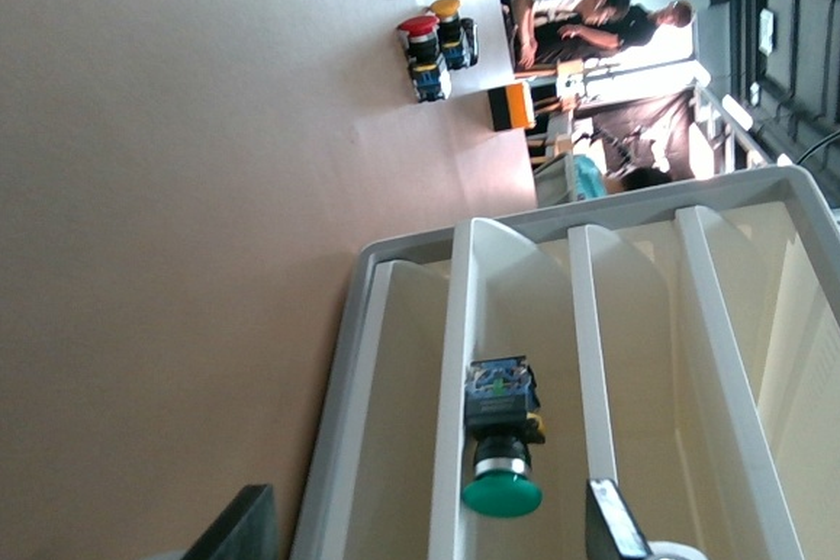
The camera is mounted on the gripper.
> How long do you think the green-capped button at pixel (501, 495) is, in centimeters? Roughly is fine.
Looks like 3 cm.
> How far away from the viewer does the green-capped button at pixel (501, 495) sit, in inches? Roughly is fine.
Roughly 10 in.
